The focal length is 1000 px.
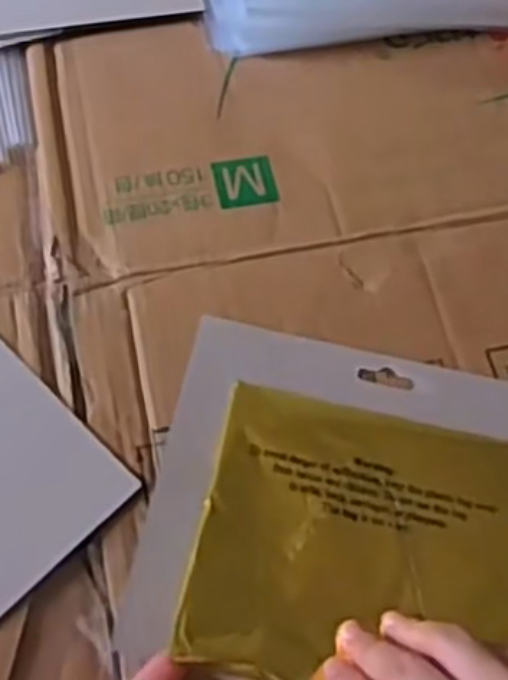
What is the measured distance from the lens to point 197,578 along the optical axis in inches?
17.94

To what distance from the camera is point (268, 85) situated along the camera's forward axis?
23.62 inches

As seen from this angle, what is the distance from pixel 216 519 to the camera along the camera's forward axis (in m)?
0.468

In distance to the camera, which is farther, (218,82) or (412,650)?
(218,82)

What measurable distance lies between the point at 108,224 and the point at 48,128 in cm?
7.9

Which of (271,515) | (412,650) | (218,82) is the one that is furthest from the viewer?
(218,82)

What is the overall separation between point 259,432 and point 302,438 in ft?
0.069

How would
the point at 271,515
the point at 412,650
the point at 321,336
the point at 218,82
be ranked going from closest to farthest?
1. the point at 412,650
2. the point at 271,515
3. the point at 321,336
4. the point at 218,82

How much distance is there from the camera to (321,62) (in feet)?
2.007

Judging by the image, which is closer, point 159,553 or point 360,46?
point 159,553

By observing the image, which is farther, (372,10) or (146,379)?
(372,10)

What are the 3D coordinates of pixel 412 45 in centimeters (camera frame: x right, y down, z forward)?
(10.1, -18.7, 62.3)

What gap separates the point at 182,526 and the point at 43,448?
3.04 inches

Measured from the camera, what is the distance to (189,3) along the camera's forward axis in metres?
0.619

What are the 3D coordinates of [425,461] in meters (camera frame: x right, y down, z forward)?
(0.082, 0.057, 0.491)

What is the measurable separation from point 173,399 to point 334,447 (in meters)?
0.082

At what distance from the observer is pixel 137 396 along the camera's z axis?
50.1cm

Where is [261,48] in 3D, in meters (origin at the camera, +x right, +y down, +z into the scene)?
(0.005, -0.182, 0.609)

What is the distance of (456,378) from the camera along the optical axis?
51.5 centimetres

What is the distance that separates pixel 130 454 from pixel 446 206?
223mm

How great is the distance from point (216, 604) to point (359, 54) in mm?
347

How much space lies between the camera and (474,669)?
0.408 m

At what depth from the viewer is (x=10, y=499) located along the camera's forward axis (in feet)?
1.567
